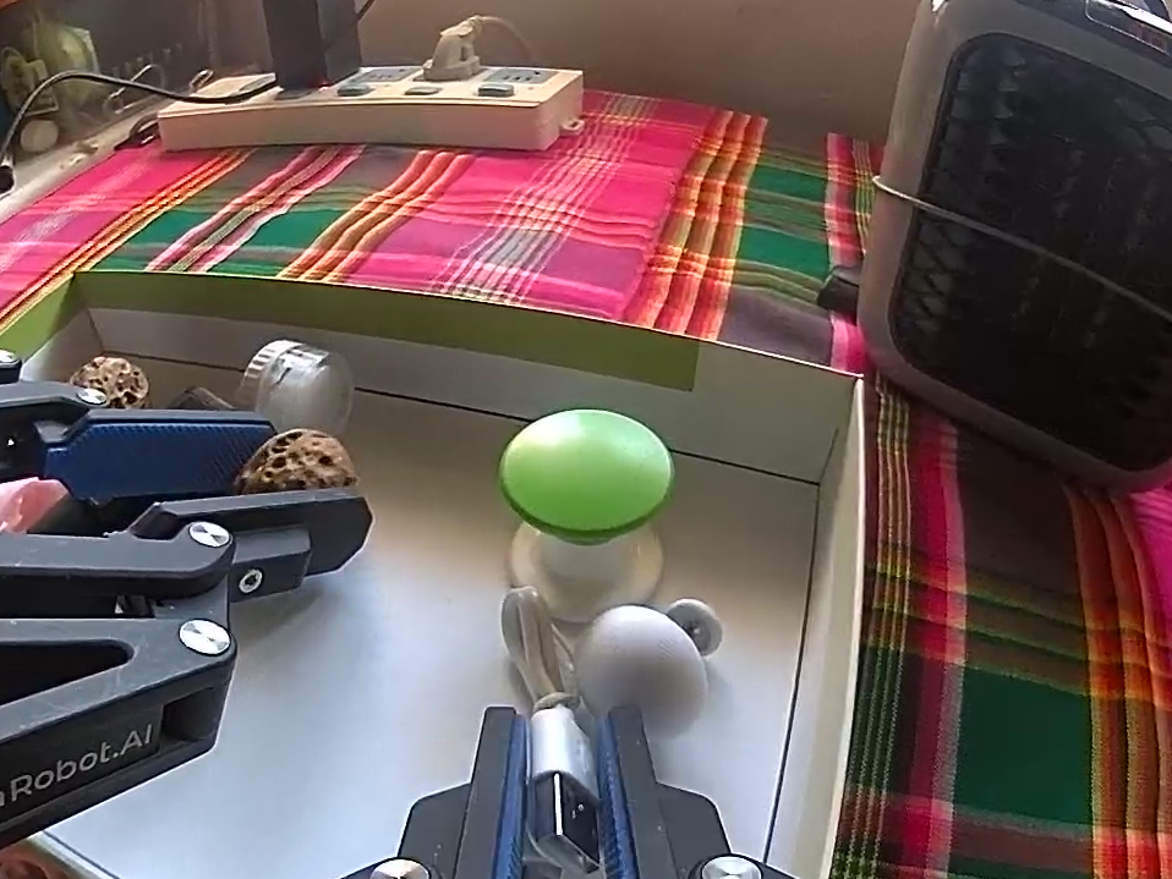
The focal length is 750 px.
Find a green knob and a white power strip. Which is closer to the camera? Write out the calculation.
Green knob: pixel (589, 476), depth: about 13.9 cm
White power strip: pixel (507, 105), depth: about 31.6 cm
Comparison: 13.9 < 31.6
Answer: green knob
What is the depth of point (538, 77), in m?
0.343
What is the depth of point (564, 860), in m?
0.108
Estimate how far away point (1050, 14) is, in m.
0.112
